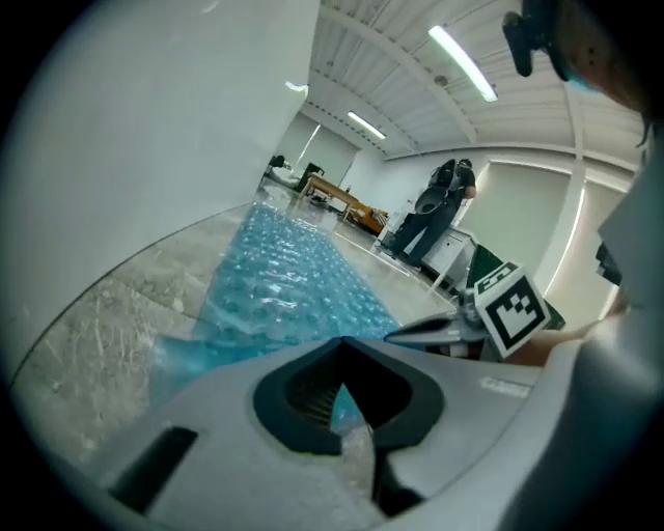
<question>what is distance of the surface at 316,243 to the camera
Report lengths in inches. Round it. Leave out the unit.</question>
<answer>25</answer>
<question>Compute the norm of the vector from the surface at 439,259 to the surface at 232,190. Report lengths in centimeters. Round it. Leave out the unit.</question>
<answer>228</answer>
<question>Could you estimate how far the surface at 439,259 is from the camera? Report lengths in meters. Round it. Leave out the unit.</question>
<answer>1.92</answer>
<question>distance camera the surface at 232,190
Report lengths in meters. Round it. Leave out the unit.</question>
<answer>0.42</answer>
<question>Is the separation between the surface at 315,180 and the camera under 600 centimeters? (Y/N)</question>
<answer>Y</answer>
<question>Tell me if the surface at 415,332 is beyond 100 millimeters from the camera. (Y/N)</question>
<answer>Y</answer>
